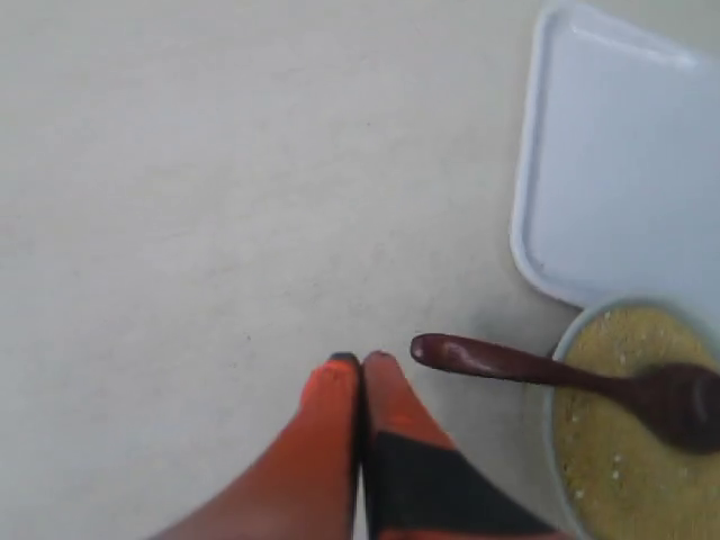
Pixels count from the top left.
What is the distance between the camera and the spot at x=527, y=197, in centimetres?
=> Roughly 32 cm.
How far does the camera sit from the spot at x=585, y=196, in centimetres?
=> I'd estimate 34 cm.
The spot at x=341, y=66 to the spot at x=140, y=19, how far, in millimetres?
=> The distance is about 107 mm.
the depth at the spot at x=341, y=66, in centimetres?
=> Depth: 31 cm.
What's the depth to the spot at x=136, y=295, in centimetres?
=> Its depth is about 25 cm.
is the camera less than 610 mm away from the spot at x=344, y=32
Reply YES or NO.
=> YES
